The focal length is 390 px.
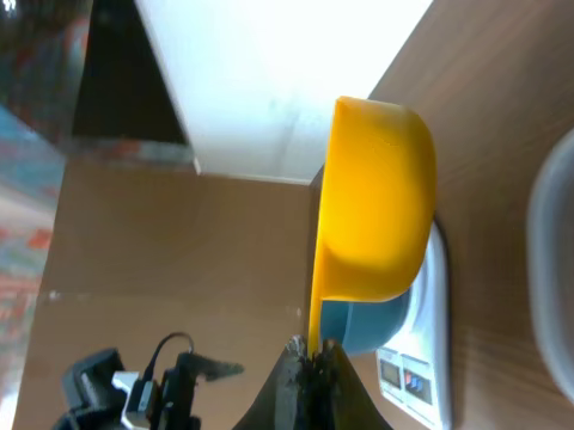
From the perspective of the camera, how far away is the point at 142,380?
0.47 meters

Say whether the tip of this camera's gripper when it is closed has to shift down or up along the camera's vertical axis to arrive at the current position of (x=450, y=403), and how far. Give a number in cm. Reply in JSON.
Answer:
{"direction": "down", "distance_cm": 13.8}

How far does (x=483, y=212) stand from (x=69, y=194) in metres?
1.22

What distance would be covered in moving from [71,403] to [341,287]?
1.846 ft

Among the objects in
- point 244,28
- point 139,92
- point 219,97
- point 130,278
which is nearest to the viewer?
point 244,28

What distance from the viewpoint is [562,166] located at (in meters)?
0.15

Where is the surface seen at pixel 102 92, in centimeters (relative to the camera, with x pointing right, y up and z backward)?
(-49.5, 33.0, -108.3)

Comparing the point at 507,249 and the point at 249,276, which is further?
the point at 249,276

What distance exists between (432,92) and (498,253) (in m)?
0.23

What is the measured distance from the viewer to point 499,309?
0.29 metres

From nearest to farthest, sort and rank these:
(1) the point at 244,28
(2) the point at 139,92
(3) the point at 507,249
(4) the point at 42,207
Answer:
(3) the point at 507,249 < (1) the point at 244,28 < (2) the point at 139,92 < (4) the point at 42,207

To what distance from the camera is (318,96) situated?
72.4 cm

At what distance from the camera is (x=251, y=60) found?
25.01 inches

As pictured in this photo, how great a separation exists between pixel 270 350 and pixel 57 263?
2.208ft

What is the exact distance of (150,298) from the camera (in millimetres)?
1182

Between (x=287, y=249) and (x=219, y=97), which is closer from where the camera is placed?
(x=219, y=97)

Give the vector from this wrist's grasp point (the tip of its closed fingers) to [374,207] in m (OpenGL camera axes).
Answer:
(0.015, 0.037, -0.006)

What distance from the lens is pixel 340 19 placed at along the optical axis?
521mm

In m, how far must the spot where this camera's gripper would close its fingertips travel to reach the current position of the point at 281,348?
1.16

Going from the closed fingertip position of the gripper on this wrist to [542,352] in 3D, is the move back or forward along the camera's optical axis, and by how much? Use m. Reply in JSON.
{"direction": "forward", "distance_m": 0.151}

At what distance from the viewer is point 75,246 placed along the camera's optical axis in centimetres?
119.4

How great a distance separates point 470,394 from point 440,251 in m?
0.13

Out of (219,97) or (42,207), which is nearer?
(219,97)

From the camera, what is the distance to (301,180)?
1.29 metres

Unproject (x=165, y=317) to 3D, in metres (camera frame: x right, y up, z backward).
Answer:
(-0.355, -0.302, -1.176)

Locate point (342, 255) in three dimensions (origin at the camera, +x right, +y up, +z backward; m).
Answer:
(0.015, -0.010, -0.100)

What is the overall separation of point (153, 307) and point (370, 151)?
1188 millimetres
